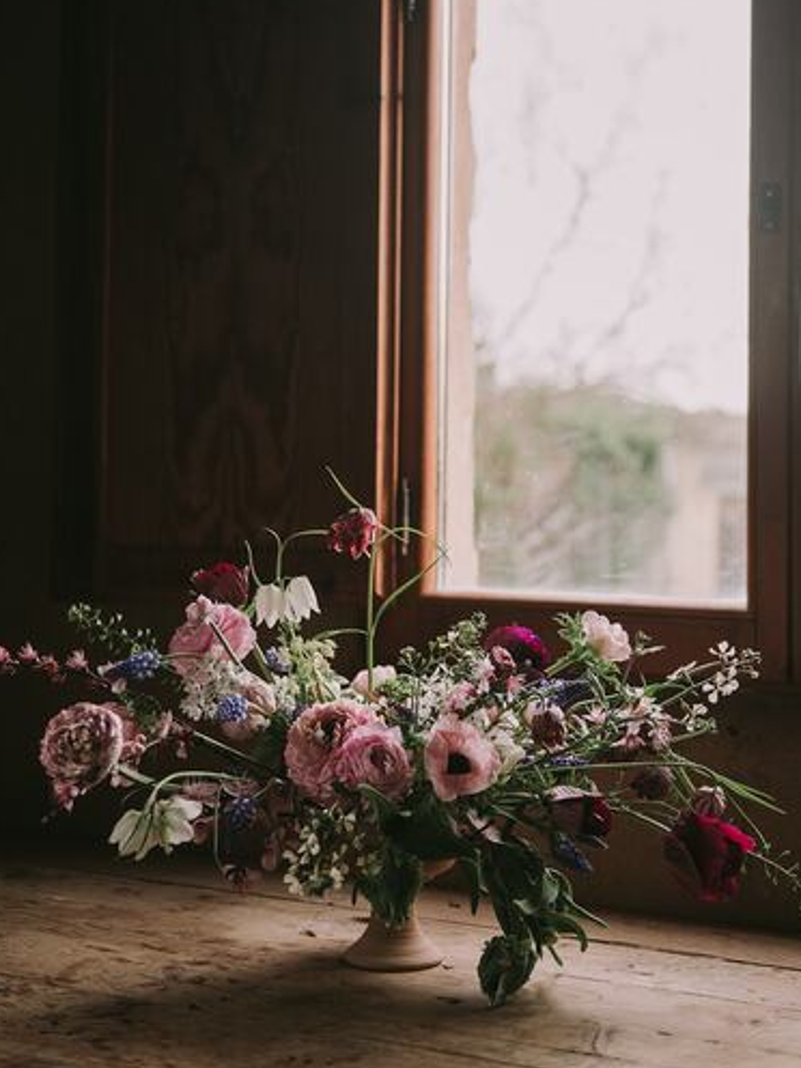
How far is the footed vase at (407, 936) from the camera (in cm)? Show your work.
Endpoints: (429, 863), (429, 970)
Physical size ≈ 13.4 cm
Size in the image = 970 - 863 = 107 px
Focal length ≈ 1670 px
Depth = focal length * physical size / size in the image = 1670 * 13.4 / 107 = 209.1 cm
